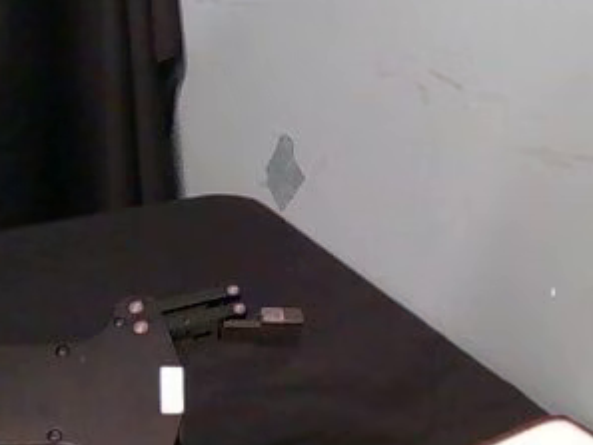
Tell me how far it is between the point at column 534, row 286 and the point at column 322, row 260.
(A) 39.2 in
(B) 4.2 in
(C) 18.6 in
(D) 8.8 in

D

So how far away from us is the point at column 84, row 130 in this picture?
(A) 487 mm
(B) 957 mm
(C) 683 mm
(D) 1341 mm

B

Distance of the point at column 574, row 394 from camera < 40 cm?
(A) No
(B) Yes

A

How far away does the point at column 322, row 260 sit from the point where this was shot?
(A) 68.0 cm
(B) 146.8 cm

A

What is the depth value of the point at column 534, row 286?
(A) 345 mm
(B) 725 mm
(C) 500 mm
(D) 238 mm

C

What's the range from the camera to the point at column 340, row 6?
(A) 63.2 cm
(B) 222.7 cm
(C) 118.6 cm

A

